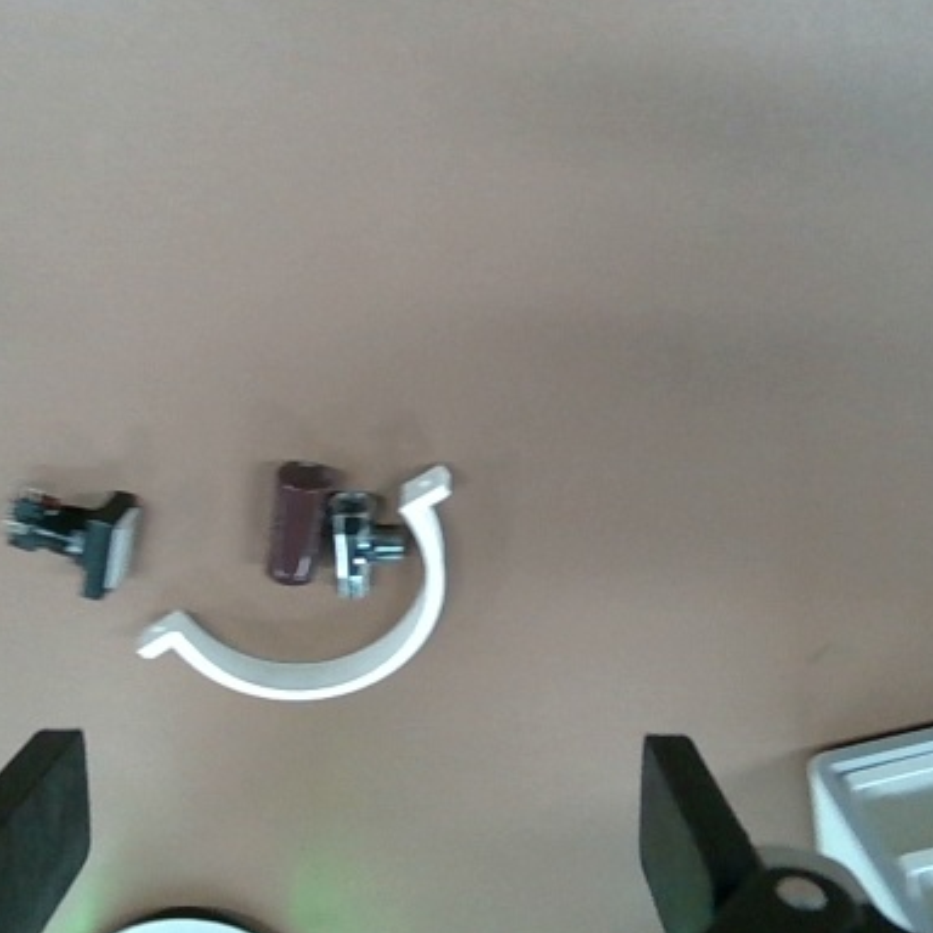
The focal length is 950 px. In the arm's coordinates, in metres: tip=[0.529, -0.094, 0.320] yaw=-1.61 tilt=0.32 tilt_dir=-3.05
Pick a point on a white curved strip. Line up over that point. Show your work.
White curved strip: pixel (176, 632)
Spot straight below the gripper: (370, 296)
Offset right in the picture ~ -0.117 m
Offset up in the picture ~ -0.184 m
Picture right, in the arm's axes = (cos(yaw), sin(yaw)) = (cos(-1.61), sin(-1.61)) = (-0.039, -0.999)
Picture up, in the arm's axes = (-sin(yaw), cos(yaw)) = (0.999, -0.039)
Move = offset right * picture right + offset up * picture up = -0.117 * (-0.039, -0.999) + (-0.184) * (0.999, -0.039) = (-0.179, 0.124) m
Goal = tip + move = (0.529, -0.094) + (-0.179, 0.124) = (0.350, 0.030) m
Distance to move = sqrt((-0.179)**2 + 0.124**2) = 0.218 m
Lined up to begin with (within 0.02 m)? 0.218 >= 0.02, so no
